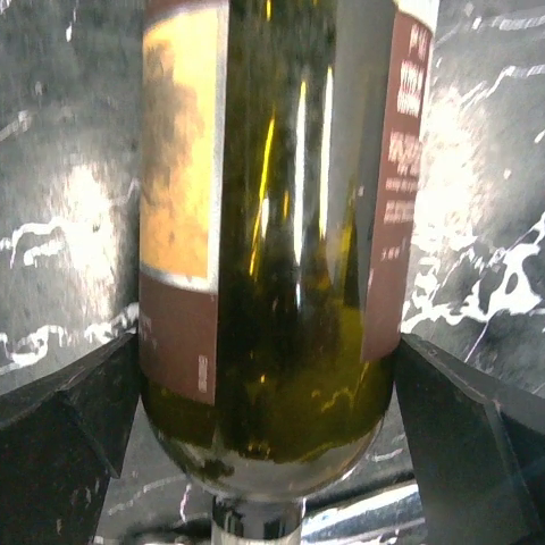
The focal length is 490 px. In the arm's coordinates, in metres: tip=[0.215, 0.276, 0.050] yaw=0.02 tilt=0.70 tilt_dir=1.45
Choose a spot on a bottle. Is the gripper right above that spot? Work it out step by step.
Bottle: pixel (269, 284)
Going straight down, the gripper lands at: (268, 340)
Error right in the picture ≈ -0.004 m
Error up in the picture ≈ 0.026 m
Picture right, in the arm's axes = (cos(yaw), sin(yaw)) = (cos(0.02), sin(0.02)) = (1.000, 0.020)
Picture up, in the arm's axes = (-sin(yaw), cos(yaw)) = (-0.020, 1.000)
Move = error right × picture right + error up × picture up = -0.004 × (1.000, 0.020) + 0.026 × (-0.020, 1.000) = (-0.005, 0.026) m
Target = tip + move = (0.215, 0.276) + (-0.005, 0.026) = (0.210, 0.302) m
Length of the move = √((-0.005)² + 0.026²) = 0.026 m
Lined up (within 0.02 m)? 0.026 ≥ 0.02, so no
